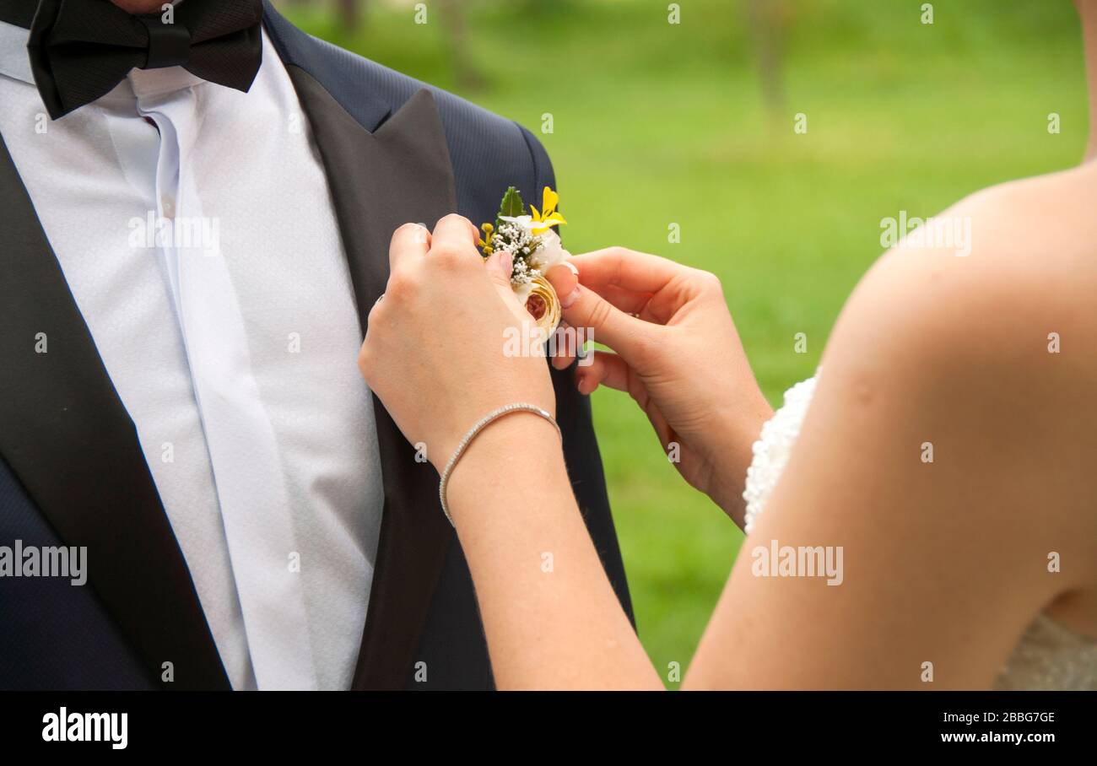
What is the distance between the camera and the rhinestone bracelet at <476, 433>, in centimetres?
84.3 centimetres
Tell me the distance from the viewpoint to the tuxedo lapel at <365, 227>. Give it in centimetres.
92.1 centimetres
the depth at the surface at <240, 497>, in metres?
0.863 metres
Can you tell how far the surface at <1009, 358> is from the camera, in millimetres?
686 millimetres
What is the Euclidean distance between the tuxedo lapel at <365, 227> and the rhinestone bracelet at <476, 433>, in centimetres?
14.1 centimetres
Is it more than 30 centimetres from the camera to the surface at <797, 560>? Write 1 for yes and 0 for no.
1
